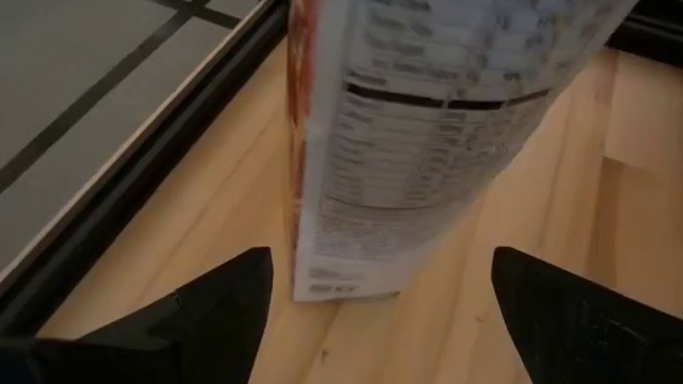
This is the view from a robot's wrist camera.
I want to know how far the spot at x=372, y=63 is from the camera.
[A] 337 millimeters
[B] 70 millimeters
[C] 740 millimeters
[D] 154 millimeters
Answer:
B
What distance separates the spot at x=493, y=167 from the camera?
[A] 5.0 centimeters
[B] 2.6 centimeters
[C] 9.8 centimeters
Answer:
C
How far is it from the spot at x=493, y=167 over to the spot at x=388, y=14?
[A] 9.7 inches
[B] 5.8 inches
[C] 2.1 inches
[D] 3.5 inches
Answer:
C
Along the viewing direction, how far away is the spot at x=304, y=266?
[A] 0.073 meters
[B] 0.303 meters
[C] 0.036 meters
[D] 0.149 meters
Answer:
D
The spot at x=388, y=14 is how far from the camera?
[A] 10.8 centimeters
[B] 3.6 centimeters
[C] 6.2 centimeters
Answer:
C
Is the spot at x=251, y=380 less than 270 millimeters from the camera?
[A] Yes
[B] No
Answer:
A
